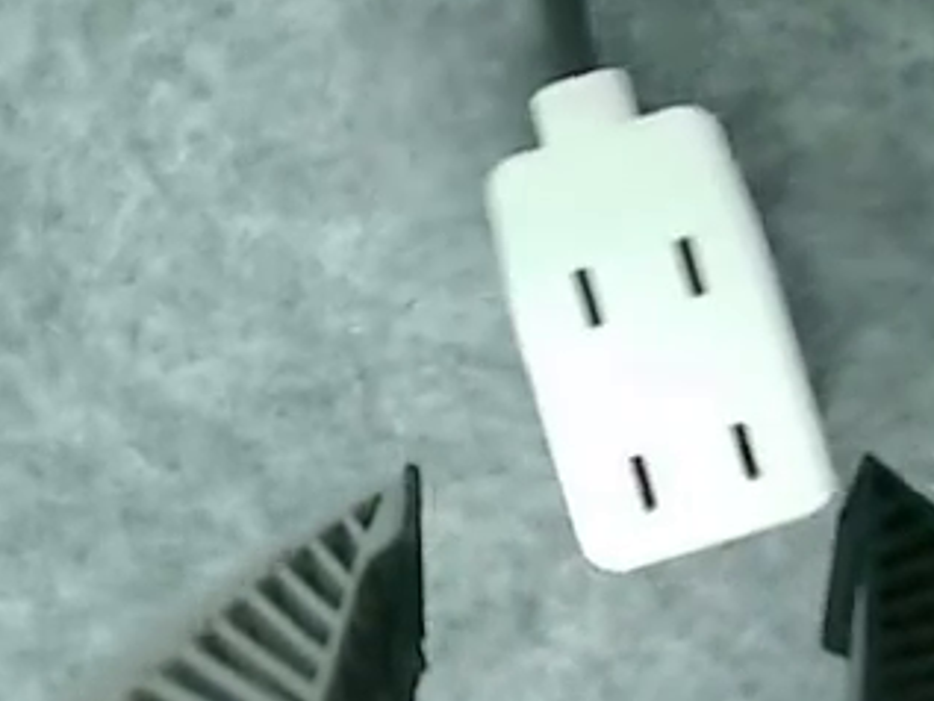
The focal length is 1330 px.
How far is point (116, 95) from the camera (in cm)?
17.4
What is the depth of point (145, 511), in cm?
18.2
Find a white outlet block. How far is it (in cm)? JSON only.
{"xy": [658, 334], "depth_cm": 14.0}
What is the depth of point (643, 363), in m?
0.140
